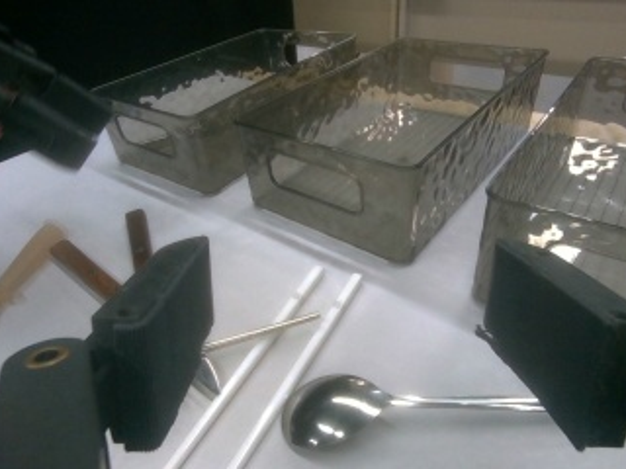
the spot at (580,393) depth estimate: 73 mm
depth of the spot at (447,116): 477 mm
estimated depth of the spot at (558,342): 78 mm
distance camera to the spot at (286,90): 417 mm
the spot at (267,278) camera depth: 292 mm
